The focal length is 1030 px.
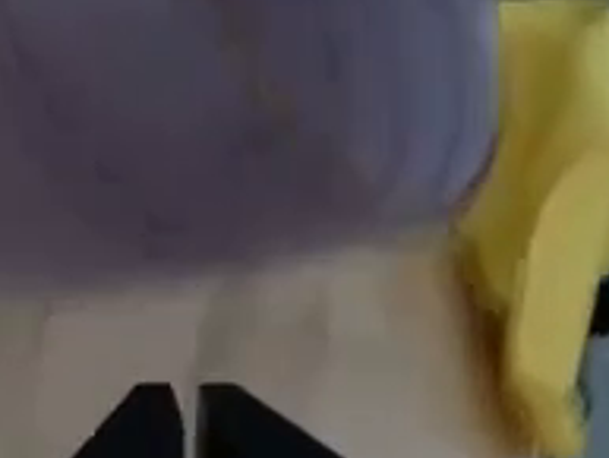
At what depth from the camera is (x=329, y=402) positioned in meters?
0.300

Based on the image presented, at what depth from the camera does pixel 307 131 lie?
0.112m

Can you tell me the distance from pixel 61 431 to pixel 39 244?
0.274ft

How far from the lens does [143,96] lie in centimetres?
11.2

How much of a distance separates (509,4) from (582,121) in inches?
2.62

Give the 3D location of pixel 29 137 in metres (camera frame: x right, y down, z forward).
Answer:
(-0.033, -0.011, 0.121)

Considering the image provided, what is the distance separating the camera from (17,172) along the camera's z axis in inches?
4.92

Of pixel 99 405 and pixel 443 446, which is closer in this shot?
pixel 99 405

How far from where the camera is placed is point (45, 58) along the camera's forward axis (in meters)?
0.114

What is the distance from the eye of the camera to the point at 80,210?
12.5 cm

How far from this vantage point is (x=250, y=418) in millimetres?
94

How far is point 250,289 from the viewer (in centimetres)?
27.9

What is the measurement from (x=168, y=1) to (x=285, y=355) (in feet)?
0.620

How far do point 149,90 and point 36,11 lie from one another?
16mm

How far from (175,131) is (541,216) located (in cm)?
28.8

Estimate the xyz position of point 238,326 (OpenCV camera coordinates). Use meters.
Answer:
(-0.018, 0.026, 0.270)

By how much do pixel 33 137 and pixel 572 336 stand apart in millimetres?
305

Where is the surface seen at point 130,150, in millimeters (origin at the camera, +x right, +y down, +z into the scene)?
(-20, -9, 117)

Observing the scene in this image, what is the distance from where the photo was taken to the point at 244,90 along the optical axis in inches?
4.29
